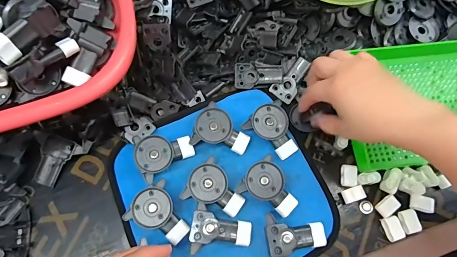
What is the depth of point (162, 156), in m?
0.365
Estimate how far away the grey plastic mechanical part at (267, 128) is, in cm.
38.7
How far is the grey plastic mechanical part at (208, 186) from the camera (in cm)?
36.2
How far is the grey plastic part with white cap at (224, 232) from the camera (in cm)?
35.0
